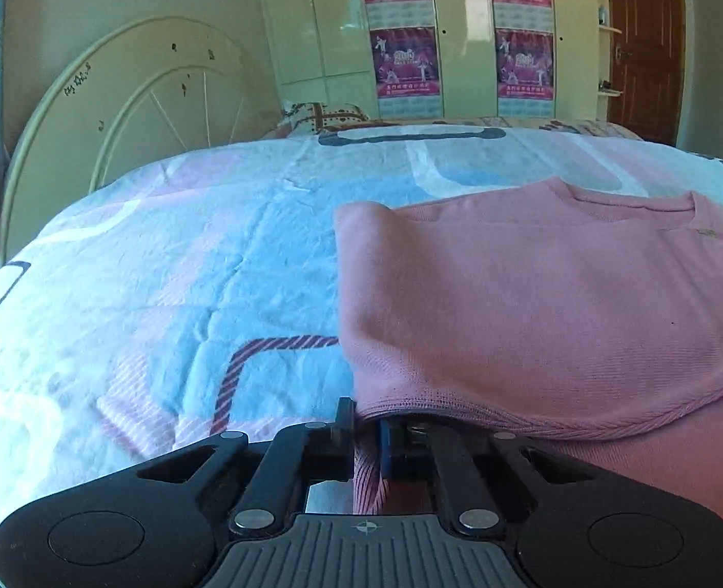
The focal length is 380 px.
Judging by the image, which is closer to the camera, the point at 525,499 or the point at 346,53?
the point at 525,499

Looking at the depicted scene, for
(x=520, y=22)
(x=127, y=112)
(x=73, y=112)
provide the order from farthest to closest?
(x=520, y=22), (x=127, y=112), (x=73, y=112)

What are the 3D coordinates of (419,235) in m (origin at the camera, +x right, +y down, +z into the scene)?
(0.040, -0.041, 0.260)

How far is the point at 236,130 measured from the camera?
4.906ft

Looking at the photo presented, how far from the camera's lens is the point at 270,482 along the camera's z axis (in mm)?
70

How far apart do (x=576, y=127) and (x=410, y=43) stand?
1.09 m

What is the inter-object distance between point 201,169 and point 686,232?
1.796 ft

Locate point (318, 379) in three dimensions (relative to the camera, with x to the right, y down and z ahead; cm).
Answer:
(-2.1, 4.1, 18.4)

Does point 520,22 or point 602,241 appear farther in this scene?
point 520,22

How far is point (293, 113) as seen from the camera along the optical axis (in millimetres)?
1583

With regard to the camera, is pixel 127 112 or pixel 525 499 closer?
pixel 525 499

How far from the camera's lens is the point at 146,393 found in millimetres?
182

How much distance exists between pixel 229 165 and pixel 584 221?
40.5cm

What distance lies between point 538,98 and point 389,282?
2.52 meters

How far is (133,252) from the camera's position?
306mm

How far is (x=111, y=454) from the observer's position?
150 mm

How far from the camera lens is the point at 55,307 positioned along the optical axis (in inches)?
9.84

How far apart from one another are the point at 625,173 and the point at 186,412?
479mm

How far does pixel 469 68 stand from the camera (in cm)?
201.2

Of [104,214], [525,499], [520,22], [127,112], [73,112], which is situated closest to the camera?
[525,499]

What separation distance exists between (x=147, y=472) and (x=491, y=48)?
2558 mm

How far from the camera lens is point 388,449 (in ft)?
0.32

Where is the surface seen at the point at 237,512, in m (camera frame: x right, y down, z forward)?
(-0.023, 0.040, 0.059)
